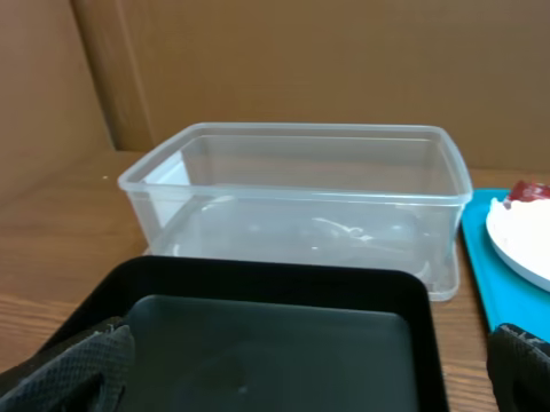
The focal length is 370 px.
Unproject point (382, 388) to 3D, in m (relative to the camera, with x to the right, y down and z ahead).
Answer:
(0.075, 0.129, 0.254)

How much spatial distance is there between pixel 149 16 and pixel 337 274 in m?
0.55

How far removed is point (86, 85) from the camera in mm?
736

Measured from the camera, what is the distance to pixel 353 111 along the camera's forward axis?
1.895ft

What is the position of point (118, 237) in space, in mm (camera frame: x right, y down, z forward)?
(-188, 38, 471)

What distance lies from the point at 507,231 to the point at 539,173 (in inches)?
8.36

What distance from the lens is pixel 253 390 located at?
0.867ft

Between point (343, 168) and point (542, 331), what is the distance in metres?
0.27

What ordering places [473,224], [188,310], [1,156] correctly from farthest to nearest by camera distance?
[1,156] > [473,224] > [188,310]

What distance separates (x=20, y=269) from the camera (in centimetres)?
43.2

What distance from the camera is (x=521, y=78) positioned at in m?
0.48

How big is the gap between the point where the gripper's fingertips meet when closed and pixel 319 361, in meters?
0.20

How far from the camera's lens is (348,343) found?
0.952ft

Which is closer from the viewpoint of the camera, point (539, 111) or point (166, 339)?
point (166, 339)

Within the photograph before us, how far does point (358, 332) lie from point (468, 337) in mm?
89

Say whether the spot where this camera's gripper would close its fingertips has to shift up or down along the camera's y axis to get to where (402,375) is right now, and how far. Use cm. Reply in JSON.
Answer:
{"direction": "down", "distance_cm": 9.0}

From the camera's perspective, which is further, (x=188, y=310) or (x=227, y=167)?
(x=227, y=167)

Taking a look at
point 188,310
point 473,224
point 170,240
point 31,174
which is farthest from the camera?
point 31,174

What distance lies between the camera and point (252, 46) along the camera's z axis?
58.5 cm

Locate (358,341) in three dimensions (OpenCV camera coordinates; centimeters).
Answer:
(6.7, 10.8, 29.1)

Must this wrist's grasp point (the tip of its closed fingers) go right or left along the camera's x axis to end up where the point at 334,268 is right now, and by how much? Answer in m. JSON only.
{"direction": "right", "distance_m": 0.041}

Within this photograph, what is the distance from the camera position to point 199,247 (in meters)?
0.37

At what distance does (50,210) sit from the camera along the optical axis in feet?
1.81

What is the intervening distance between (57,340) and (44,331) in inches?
3.24

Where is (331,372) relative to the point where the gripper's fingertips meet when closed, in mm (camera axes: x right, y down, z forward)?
(33, 89, 176)

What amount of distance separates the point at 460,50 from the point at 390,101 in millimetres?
115
